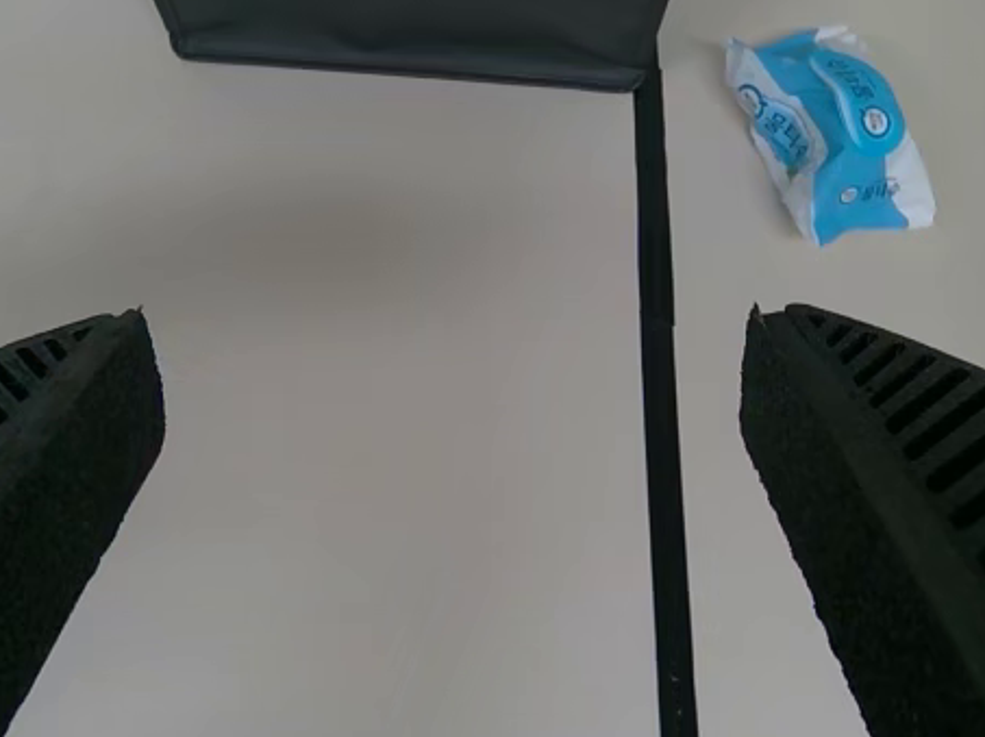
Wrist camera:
The physical length of the blue-white packet located at [831, 138] comes to roughly thirteen centimetres.
Relative to the camera, the black strip located at [653, 201] sits at a depth of fifty centimetres.
The real-world width of the blue-white packet located at [831, 138] is close to eight centimetres.
From the lens, the blue-white packet located at [831, 138] is about forty-six centimetres away.
